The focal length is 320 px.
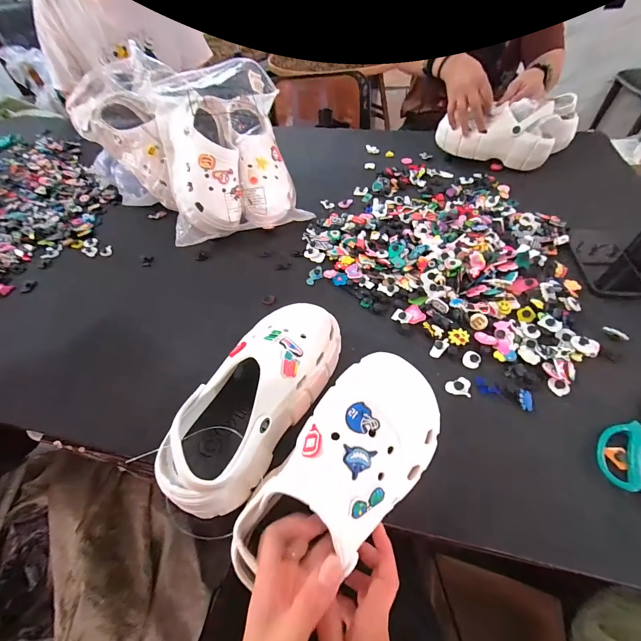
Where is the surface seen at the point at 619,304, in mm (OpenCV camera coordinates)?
(500, -26, 527)

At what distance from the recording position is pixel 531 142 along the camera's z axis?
67.8 centimetres

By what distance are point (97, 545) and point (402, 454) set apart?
71.9cm

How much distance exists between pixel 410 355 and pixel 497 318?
14.9 cm

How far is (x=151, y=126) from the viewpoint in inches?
22.80

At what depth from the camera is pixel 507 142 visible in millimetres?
693

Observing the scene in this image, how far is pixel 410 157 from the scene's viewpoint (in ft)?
2.604

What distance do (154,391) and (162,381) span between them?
3.2cm

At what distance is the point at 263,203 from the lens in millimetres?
586

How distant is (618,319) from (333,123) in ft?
4.083

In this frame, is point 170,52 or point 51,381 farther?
point 170,52

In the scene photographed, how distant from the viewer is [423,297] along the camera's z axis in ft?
1.621

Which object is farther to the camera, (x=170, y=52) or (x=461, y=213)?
(x=170, y=52)

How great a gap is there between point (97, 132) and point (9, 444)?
84.8 centimetres

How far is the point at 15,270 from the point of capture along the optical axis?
23.40 inches

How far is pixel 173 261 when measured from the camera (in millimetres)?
796

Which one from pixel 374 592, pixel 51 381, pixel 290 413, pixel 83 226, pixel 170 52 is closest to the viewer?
pixel 374 592

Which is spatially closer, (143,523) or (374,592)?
(374,592)

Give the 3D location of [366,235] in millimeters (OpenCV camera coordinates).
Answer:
(85, -158, 584)

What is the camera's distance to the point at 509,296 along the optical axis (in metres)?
0.486

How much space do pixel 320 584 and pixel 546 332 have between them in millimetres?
414

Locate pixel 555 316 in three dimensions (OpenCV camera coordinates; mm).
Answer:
(332, -6, 445)

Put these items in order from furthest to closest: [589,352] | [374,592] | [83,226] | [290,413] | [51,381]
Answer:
1. [83,226]
2. [51,381]
3. [589,352]
4. [290,413]
5. [374,592]
